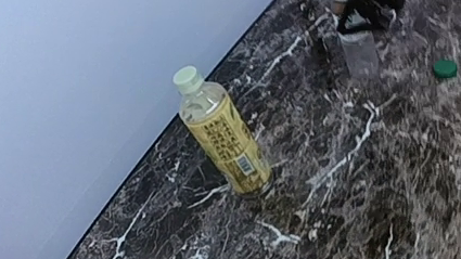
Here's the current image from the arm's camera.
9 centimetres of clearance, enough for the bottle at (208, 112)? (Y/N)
Y

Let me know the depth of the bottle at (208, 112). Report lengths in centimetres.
41.4 centimetres

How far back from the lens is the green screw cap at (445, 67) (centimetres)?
51.9 centimetres

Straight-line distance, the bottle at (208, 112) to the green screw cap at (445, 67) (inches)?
15.1 inches

